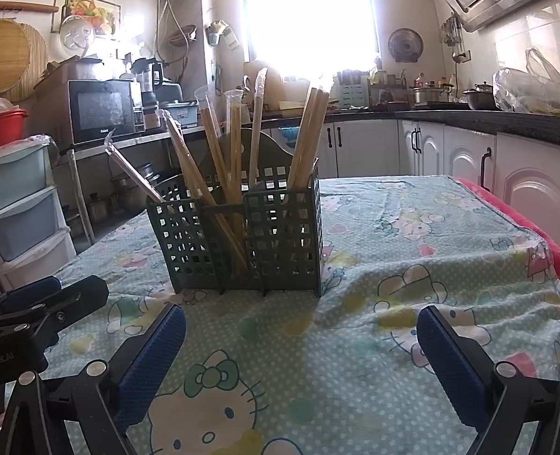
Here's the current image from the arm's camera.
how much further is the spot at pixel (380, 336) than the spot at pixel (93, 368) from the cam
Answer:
~14.2cm
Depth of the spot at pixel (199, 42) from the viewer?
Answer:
~187.1cm
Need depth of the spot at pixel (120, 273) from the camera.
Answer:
~36.7cm
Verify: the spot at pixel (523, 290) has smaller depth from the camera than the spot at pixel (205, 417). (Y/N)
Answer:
N
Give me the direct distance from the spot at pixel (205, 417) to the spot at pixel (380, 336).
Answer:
~14.4cm
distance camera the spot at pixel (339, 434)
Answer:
~13.2cm
